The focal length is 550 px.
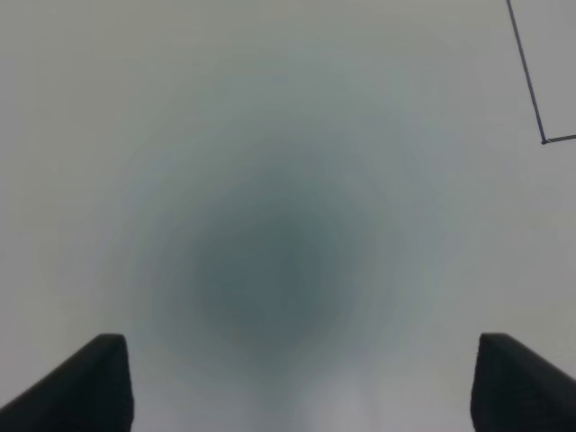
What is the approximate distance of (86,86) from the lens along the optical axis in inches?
15.13

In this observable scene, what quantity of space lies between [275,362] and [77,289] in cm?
13.9

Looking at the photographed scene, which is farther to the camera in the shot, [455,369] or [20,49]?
[20,49]

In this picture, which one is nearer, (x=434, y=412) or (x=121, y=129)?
(x=434, y=412)

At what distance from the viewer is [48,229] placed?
1.211 feet

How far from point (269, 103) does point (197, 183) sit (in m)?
0.076

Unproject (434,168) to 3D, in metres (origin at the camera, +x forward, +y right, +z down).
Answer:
(0.380, 0.102, -0.031)

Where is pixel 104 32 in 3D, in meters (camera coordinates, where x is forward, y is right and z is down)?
(0.391, -0.129, -0.128)

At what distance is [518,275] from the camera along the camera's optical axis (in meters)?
0.369

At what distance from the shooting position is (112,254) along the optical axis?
36.7cm

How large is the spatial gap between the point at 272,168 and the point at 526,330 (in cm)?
20.0

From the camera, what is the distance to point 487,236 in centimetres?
37.3

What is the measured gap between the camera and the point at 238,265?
367mm

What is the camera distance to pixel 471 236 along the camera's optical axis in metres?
0.373

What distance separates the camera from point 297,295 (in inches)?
14.36

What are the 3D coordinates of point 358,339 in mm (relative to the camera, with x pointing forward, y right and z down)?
(361, 47, 83)

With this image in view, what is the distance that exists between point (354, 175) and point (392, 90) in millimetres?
67

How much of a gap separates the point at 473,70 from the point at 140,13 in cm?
24.0

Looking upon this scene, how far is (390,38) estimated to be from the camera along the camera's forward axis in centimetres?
39.3

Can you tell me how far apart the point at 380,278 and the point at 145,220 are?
163 mm

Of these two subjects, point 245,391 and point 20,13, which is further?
point 20,13
